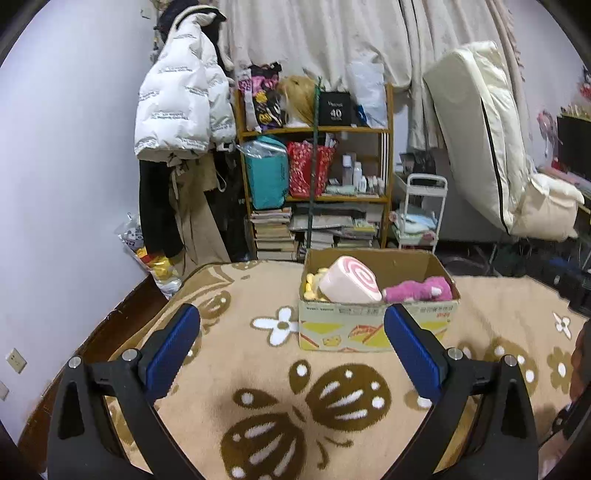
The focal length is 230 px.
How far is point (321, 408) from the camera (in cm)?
24.4
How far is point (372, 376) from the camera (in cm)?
28.0
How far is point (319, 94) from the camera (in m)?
0.832
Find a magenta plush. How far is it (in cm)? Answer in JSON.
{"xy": [436, 289], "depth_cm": 27.8}
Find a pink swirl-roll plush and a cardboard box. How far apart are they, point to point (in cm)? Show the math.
Pink swirl-roll plush: pixel (347, 282), depth ≈ 27.6 cm
Cardboard box: pixel (331, 327), depth ≈ 29.9 cm
Offset across the image ≈ 7.0 cm
Depth offset = 29.9 - 27.6 = 2.3 cm
Straight-line distance = sqrt(offset across the image^2 + depth offset^2) = sqrt(7.0^2 + 2.3^2) = 7.4 cm
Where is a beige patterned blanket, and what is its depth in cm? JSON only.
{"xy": [253, 407], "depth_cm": 24.5}
